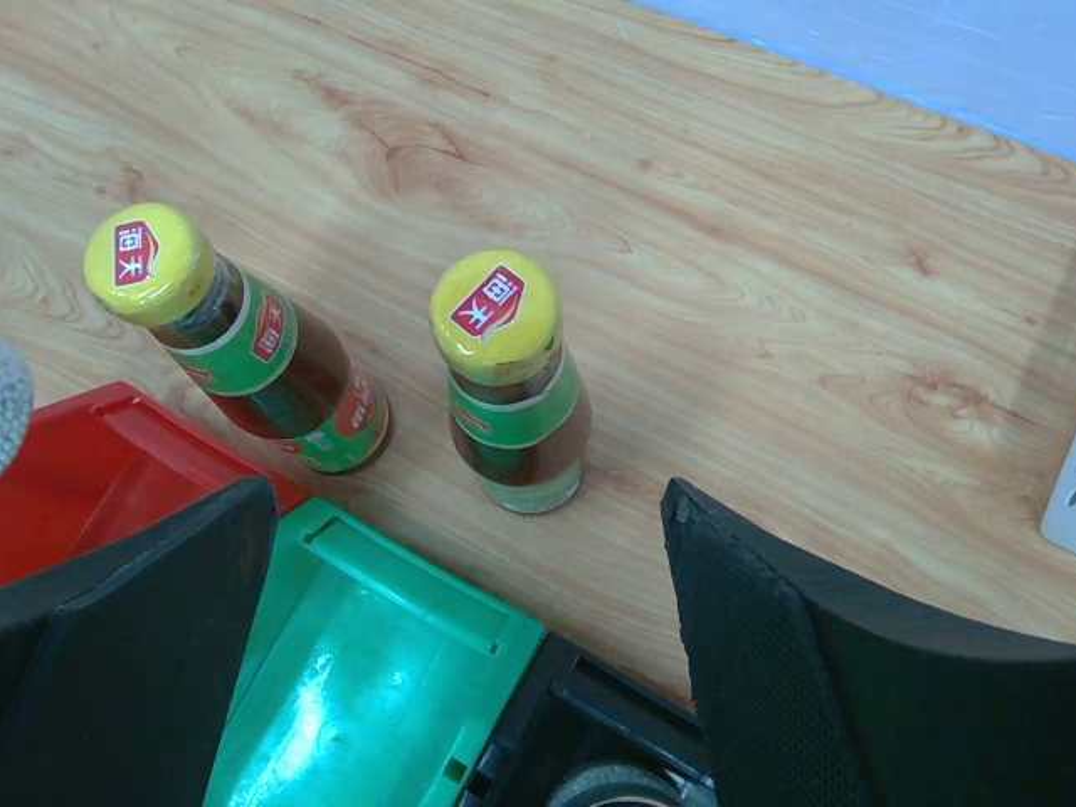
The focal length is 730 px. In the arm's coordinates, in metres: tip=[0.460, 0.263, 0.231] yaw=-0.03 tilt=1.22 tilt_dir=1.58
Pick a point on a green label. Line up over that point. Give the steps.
Green label: pixel (503, 424)
Where the gripper would land: (518, 591)
Error right in the picture ~ 0.005 m (measured parallel to the ground, though from here the point appears left of the landing spot)
Error up in the picture ~ 0.034 m
Picture right, in the arm's axes = (cos(yaw), sin(yaw)) = (cos(-0.03), sin(-0.03)) = (1.000, -0.030)
Picture up, in the arm's axes = (-sin(yaw), cos(yaw)) = (0.030, 1.000)
Move = error right * picture right + error up * picture up = 0.005 * (1.000, -0.030) + 0.034 * (0.030, 1.000) = (0.006, 0.034) m
New position = tip + move = (0.460, 0.263) + (0.006, 0.034) = (0.466, 0.297) m
Length of the move = sqrt(0.006**2 + 0.034**2) = 0.035 m
Lined up before moving (within 0.02 m)? 0.035 >= 0.02, so no
